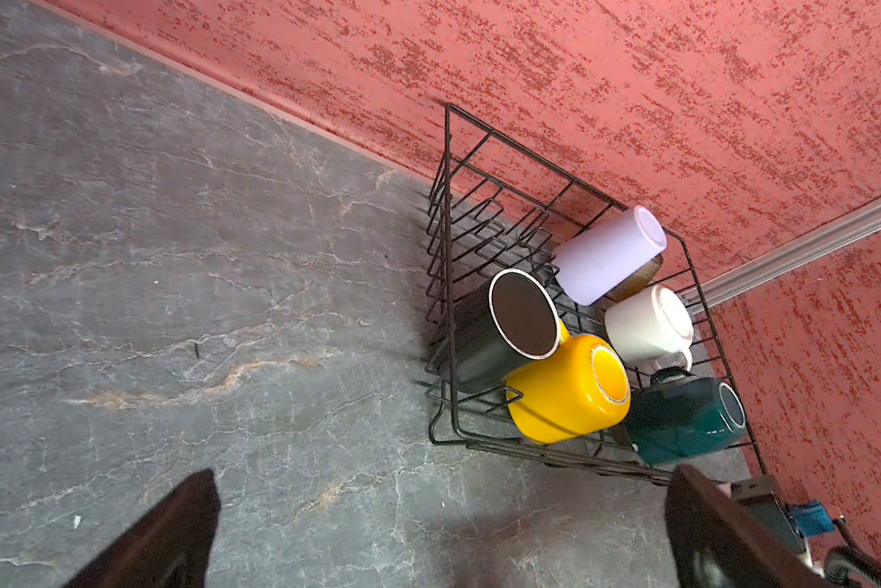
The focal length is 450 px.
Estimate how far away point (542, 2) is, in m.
0.443
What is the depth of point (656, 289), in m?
0.603
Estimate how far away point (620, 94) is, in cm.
53.1
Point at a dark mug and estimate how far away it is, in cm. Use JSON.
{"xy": [685, 418], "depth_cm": 50.8}
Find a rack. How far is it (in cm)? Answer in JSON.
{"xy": [493, 183], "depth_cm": 62.1}
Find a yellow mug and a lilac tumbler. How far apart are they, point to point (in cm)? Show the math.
Yellow mug: at (574, 387), depth ≈ 40.5 cm
Lilac tumbler: at (618, 244), depth ≈ 56.4 cm
Offset across the image ≈ 15.4 cm
Depth offset = 56.4 - 40.5 = 15.9 cm
Straight-line distance = sqrt(offset across the image^2 + depth offset^2) = sqrt(15.4^2 + 15.9^2) = 22.1 cm
